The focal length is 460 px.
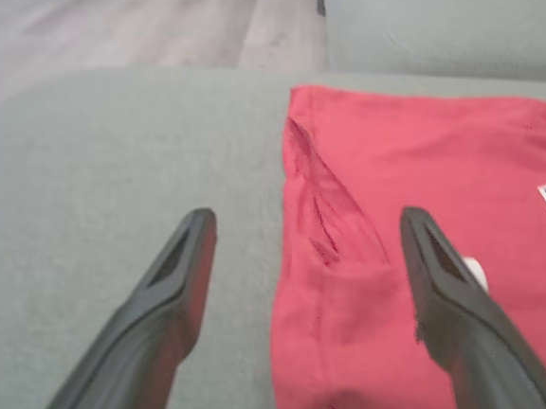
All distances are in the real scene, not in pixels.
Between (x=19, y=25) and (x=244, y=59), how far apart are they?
0.817 m

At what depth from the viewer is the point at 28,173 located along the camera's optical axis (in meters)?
0.285

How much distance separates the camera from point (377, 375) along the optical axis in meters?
0.143

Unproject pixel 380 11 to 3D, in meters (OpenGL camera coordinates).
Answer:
(0.167, 0.300, -0.699)

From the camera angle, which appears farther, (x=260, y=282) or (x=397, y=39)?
(x=397, y=39)

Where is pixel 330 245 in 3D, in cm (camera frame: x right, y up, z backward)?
(2.6, -1.9, -21.1)

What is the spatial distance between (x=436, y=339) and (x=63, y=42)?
5.407 feet

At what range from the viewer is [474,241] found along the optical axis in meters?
0.217

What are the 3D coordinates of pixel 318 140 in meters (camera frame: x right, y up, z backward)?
(0.028, 0.040, -0.286)

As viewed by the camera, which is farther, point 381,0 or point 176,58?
point 176,58

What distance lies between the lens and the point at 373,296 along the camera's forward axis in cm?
16.8

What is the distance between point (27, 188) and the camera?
10.77 inches

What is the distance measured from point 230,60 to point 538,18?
942 millimetres

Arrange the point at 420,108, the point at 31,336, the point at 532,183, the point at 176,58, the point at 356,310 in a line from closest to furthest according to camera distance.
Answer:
the point at 356,310 → the point at 31,336 → the point at 532,183 → the point at 420,108 → the point at 176,58

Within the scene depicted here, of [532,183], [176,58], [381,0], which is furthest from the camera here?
[176,58]

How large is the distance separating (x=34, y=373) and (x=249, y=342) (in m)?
0.081

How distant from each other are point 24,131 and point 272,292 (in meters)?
0.233

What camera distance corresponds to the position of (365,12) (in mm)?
749

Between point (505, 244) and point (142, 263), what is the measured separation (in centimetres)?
17.1

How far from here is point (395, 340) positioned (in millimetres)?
157

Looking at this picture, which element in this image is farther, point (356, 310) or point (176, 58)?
point (176, 58)

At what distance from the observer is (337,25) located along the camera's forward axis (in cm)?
101.3

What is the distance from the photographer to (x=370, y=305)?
166mm
